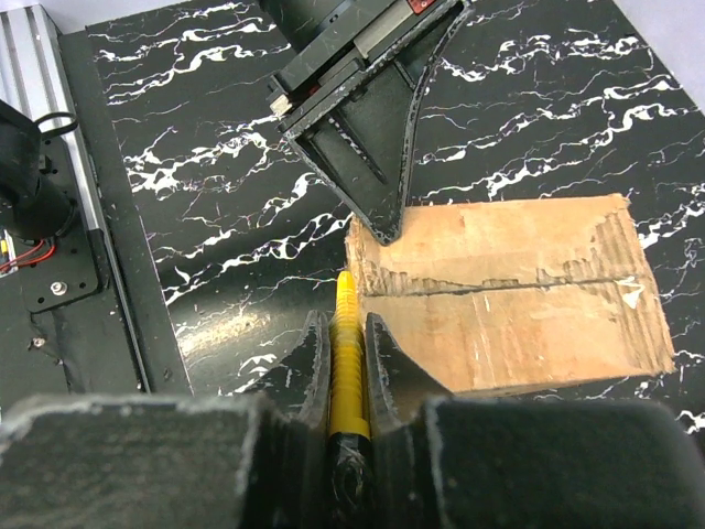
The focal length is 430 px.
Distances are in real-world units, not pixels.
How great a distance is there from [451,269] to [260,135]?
356 millimetres

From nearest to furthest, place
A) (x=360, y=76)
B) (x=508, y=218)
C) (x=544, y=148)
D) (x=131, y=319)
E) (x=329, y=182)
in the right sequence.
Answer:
(x=360, y=76)
(x=329, y=182)
(x=508, y=218)
(x=131, y=319)
(x=544, y=148)

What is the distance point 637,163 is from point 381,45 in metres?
0.479

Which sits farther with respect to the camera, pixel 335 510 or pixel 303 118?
pixel 303 118

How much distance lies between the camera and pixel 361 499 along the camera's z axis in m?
0.086

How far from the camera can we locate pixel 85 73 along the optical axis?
529 millimetres

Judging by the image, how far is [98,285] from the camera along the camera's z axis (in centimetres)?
42.9

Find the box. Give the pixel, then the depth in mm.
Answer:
(519, 298), 229 mm

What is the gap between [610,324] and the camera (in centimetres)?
22.6

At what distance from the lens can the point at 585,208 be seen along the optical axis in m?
0.249

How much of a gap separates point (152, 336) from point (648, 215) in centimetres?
57.0

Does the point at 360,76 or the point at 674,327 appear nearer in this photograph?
the point at 360,76

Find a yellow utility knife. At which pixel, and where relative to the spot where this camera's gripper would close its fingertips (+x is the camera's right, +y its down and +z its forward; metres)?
(349, 353), offset (0.000, 0.004, -0.027)

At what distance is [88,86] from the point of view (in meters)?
0.523

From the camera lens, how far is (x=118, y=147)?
0.497 metres

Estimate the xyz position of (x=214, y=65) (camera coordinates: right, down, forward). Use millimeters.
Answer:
(-179, -255, 537)

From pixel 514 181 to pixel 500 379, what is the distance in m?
0.355

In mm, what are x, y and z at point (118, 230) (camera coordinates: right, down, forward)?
(-260, -42, 467)

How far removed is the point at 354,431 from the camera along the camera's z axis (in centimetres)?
9.5
